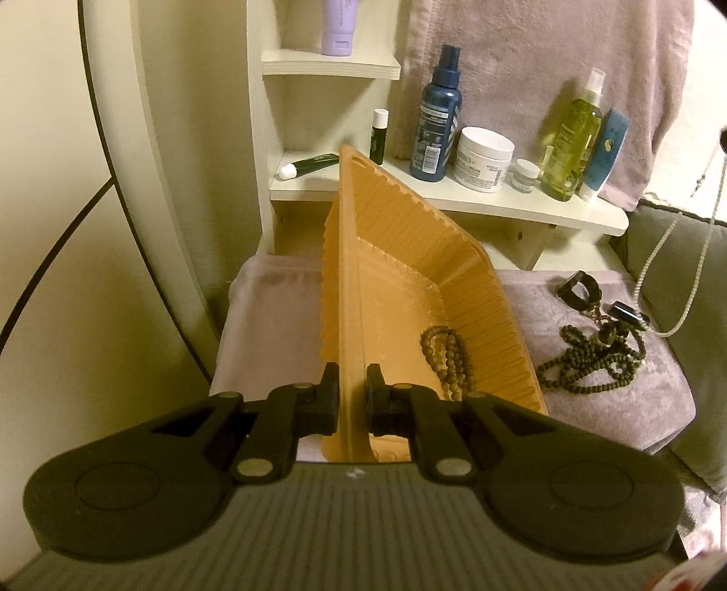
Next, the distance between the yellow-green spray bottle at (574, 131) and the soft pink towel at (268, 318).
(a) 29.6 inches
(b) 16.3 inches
b
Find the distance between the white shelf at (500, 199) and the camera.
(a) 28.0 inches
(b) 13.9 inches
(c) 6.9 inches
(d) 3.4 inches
b
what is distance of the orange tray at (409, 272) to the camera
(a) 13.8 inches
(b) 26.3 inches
a
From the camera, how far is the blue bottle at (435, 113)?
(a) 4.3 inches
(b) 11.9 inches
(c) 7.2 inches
b
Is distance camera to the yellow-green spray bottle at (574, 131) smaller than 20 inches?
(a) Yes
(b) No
a
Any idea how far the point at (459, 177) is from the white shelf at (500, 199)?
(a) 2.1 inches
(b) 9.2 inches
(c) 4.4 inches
a
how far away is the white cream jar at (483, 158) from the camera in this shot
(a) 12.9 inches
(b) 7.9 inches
a
